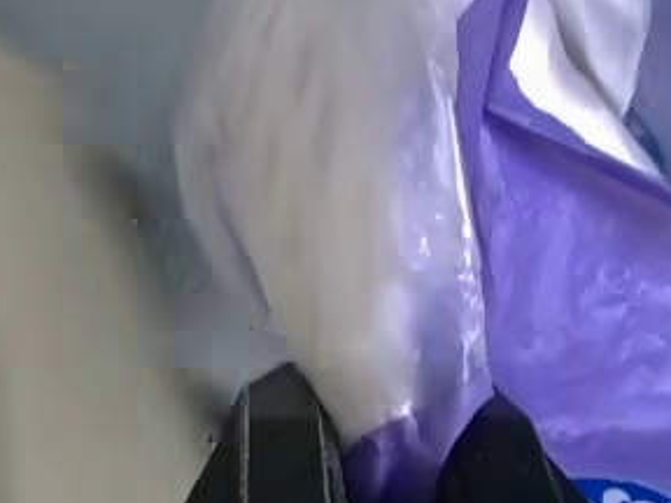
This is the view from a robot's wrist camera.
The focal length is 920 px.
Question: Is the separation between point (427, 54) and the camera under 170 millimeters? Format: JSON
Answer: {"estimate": true}

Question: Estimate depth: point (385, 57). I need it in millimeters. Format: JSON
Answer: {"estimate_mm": 94}

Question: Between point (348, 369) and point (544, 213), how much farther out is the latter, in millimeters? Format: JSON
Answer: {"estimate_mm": 35}

